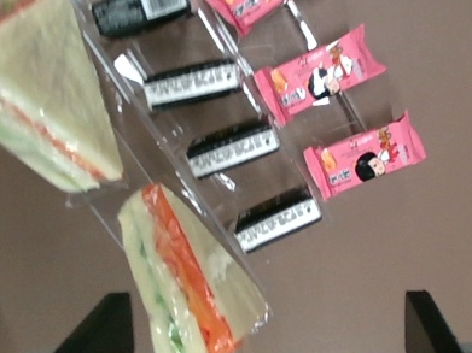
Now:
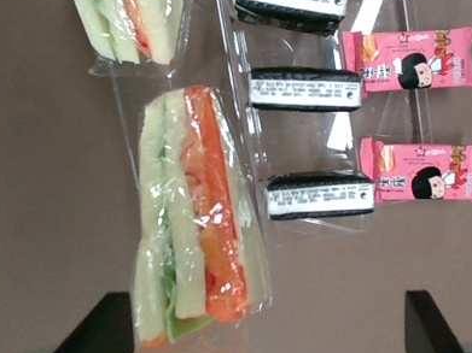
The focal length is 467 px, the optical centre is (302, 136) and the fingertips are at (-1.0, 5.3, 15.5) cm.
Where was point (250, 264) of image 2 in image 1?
[231, 308]
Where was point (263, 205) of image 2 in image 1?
[237, 246]
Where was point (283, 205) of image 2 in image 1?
[251, 240]
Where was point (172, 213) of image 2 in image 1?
[164, 295]
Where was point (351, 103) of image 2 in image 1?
[271, 147]
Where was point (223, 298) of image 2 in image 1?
[218, 343]
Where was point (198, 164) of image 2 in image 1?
[169, 250]
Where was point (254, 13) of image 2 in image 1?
[170, 106]
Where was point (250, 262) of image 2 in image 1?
[231, 306]
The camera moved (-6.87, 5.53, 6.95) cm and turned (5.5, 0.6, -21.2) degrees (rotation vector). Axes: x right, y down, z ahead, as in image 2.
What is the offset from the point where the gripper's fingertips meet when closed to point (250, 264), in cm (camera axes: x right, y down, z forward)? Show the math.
Same point in image 1: (231, 308)
Lens distortion: small
Corrected for the turn = (231, 308) rotated by (-5.5, -0.6, 21.2) degrees = (155, 320)
Parallax in x = 155 - 250 = -95 px
Pixels from centre = 155 - 302 = -147 px
Depth = (focal length × move right - pixels from centre × move ahead) / parallax = (467 × (-6.87) - (-147) × 6.95) / (-95) = (-3208.29 - (-1021.65)) / (-95) = -2186.64 / (-95) = 23.0 cm
Right of the camera = (x - centre x) × depth / focal length = (250 - 302) × 23.0 / 467 = -2.6 cm
Down from the camera = (y - centre y) × depth / focal length = (264 - 136) × 23.0 / 467 = 6.3 cm
Offset = (right, down, depth) - fingertips = (-2.6, 6.3, 23.0) - (-1.0, 5.3, 15.5) = (-1.6, 1.0, 7.5) cm
Is that point where the fingertips would close? no
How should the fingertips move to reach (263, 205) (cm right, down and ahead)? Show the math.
Same point in image 1: (237, 246)
Lens distortion: small
Corrected for the turn = (237, 246) rotated by (-5.5, -0.6, 21.2) degrees = (186, 261)
Parallax in x = 186 - 263 = -77 px
Pixels from centre = 186 - 302 = -116 px
Depth = (focal length × move right - pixels from centre × move ahead) / parallax = (467 × (-6.87) - (-116) × 6.95) / (-77) = (-3208.29 - (-806.2)) / (-77) = -2402.09 / (-77) = 31.2 cm
Right of the camera = (x - centre x) × depth / focal length = (263 - 302) × 31.2 / 467 = -2.6 cm
Down from the camera = (y - centre y) × depth / focal length = (205 - 136) × 31.2 / 467 = 4.6 cm
Offset = (right, down, depth) - fingertips = (-2.6, 4.6, 31.2) - (-1.0, 5.3, 15.5) = (-1.6, -0.7, 15.7) cm
Is that point where the fingertips would close? no
